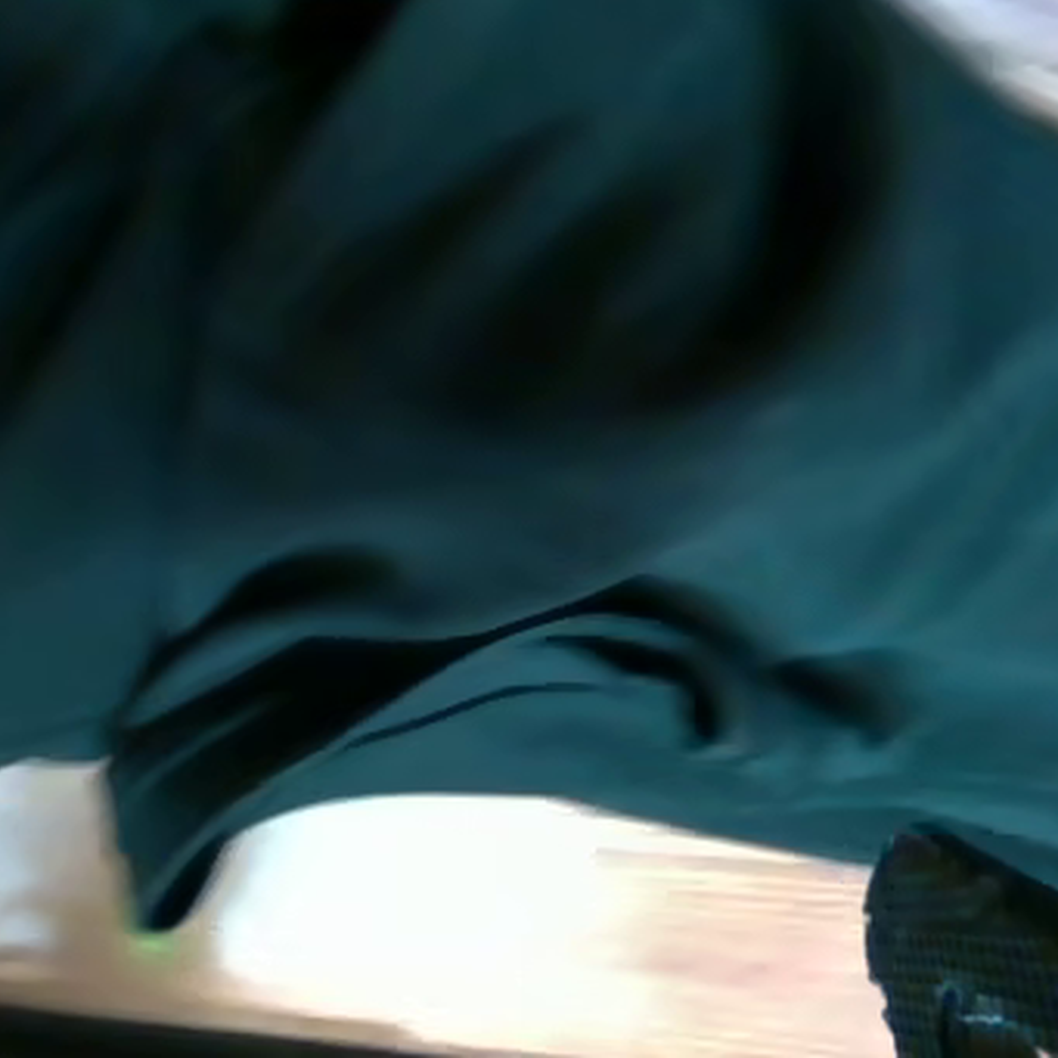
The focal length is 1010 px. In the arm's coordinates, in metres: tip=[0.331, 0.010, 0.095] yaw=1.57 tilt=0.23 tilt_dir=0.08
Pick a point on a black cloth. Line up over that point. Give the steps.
Black cloth: at (482, 376)
Spot straight below the gripper: (388, 368)
Gap right in the picture ≈ 0.015 m
Gap up in the picture ≈ -0.003 m
Picture right, in the arm's axes = (cos(yaw), sin(yaw)) = (cos(1.57), sin(1.57)) = (0.001, 1.000)
Picture up, in the arm's axes = (-sin(yaw), cos(yaw)) = (-1.000, 0.001)
Move = gap right × picture right + gap up × picture up = 0.015 × (0.001, 1.000) + (-0.003) × (-1.000, 0.001) = (0.003, 0.015) m
Goal = tip + move = (0.331, 0.010) + (0.003, 0.015) = (0.334, 0.025) m
Distance to move = √(0.003² + 0.015²) = 0.015 m
Lined up before the move (within 0.02 m)? 0.015 < 0.02, so yes
